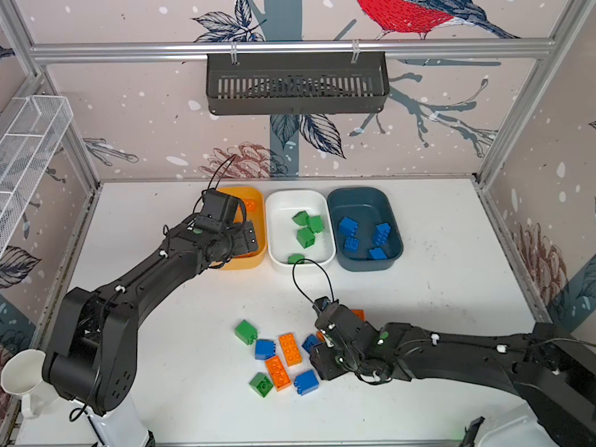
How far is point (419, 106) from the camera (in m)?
1.104
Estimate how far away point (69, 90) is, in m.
1.054
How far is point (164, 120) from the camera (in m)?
1.119
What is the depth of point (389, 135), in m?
1.172
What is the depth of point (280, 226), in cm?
111.9
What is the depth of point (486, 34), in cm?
94.6
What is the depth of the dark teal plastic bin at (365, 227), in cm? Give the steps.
Endpoints: (332, 233), (398, 221)
Actual size ≈ 17.0 cm
Size in pixels = √((398 − 332)² + (233 − 221)²) = 67 px
Focal length ≈ 410 px
Distance = focal length × actual size / size in pixels = 410 × 17.0 / 67 = 104.0 cm
